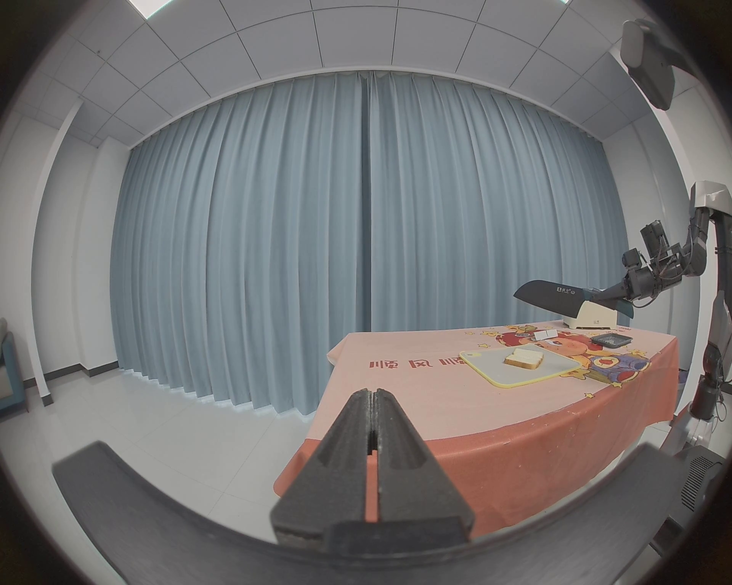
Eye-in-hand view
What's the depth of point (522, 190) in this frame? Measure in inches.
46.8 in
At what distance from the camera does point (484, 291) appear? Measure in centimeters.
122.0 cm
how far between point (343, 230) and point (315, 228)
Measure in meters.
0.188 m
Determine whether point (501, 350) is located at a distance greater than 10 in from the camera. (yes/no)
yes
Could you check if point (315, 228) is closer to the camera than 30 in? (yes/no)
no
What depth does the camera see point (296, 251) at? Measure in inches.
47.1 in
